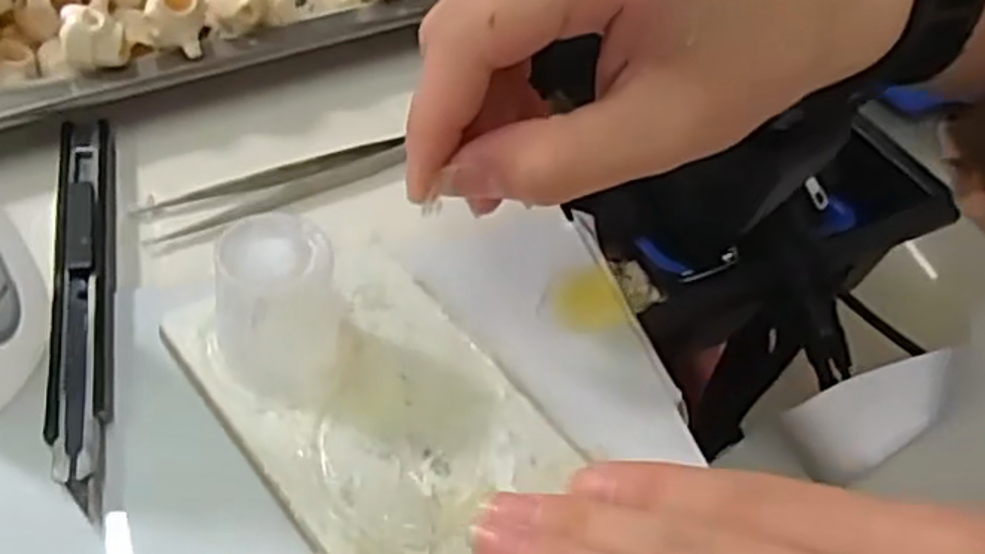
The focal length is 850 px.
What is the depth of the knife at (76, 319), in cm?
24.4
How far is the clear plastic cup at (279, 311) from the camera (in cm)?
21.4
